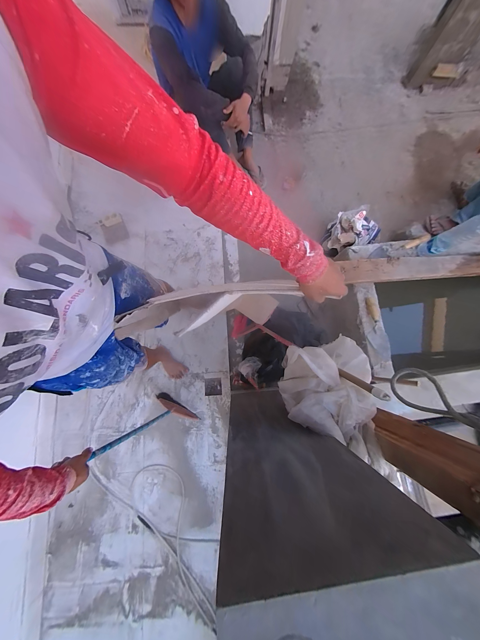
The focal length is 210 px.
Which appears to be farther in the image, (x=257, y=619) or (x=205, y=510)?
(x=205, y=510)

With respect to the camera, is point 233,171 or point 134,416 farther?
point 134,416

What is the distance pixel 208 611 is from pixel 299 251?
1.722 meters

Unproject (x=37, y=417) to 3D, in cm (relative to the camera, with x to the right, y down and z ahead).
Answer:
(-96.2, 46.1, 100.1)

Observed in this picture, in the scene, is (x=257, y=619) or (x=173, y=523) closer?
(x=257, y=619)

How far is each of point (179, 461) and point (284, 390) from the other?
943mm

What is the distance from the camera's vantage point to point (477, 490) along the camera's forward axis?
280 mm

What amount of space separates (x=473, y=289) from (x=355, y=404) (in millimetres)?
1710

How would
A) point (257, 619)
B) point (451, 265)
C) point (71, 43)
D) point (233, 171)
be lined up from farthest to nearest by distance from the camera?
point (451, 265)
point (233, 171)
point (257, 619)
point (71, 43)

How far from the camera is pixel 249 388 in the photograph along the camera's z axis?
120.1 centimetres

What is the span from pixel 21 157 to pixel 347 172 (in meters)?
1.971

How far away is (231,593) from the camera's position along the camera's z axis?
195mm

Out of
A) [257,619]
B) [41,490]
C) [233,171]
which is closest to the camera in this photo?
[257,619]

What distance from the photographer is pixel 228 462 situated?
43.2 cm

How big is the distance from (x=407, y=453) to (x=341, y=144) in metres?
2.054

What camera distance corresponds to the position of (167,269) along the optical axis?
1372 mm

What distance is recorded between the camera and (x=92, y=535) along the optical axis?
1.088 metres

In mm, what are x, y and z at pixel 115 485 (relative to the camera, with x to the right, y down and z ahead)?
(-672, 889, 1136)

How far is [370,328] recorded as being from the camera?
3.385 feet

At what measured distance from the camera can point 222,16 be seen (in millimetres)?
1098

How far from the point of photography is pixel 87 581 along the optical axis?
41.71 inches

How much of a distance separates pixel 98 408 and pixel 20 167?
4.609ft

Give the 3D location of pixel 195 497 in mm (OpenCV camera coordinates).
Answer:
(-239, 961, 1145)
